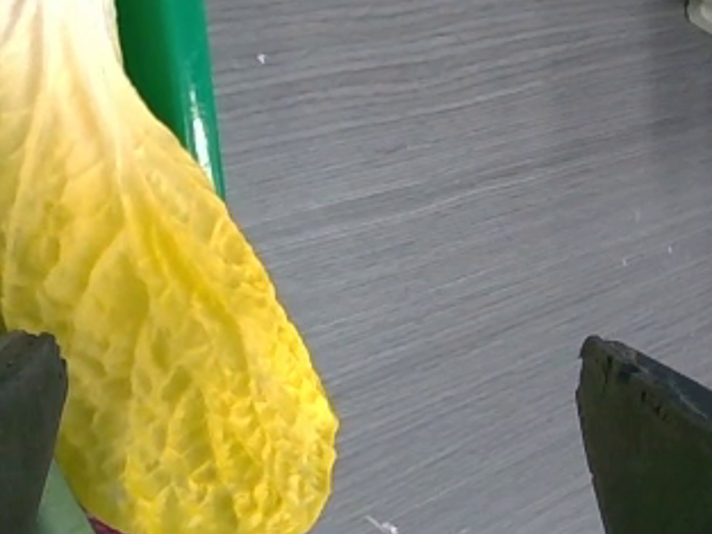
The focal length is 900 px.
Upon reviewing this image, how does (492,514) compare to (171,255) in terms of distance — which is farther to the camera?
(492,514)

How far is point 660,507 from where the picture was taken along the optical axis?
0.115 metres

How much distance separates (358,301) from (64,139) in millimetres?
174

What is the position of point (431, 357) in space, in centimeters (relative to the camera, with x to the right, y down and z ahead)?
(3.0, 3.6, 35.7)

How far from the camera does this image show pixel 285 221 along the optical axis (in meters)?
0.311

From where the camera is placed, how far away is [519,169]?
374 millimetres

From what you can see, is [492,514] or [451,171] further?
[492,514]

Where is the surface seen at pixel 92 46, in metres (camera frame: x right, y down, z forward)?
(-0.057, -0.047, 0.189)

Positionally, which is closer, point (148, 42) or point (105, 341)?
point (105, 341)

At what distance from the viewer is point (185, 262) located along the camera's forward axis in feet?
0.617

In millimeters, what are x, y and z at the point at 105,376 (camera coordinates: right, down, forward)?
(-46, 20, 165)

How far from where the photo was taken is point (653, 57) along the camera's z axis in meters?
0.416

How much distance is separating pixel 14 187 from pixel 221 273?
4.9cm

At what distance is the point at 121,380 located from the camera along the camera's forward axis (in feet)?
0.542

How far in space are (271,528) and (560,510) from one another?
26.9 centimetres

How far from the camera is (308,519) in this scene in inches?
7.18

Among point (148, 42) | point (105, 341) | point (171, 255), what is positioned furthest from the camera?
point (148, 42)

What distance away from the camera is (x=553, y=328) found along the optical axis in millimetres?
397

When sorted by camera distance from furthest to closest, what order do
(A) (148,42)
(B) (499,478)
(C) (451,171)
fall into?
1. (B) (499,478)
2. (C) (451,171)
3. (A) (148,42)

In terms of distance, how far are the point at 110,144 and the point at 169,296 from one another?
0.034 metres

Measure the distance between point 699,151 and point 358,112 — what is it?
0.683 ft

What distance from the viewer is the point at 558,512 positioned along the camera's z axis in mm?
413

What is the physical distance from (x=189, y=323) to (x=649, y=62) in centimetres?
30.9
